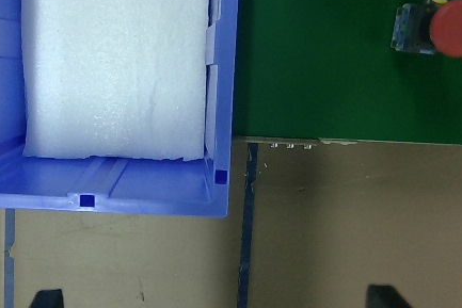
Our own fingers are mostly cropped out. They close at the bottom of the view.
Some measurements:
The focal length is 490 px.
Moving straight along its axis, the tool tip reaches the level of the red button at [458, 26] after 17 cm.
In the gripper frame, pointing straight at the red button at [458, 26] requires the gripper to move up.
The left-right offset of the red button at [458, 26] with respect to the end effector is 17 cm right.
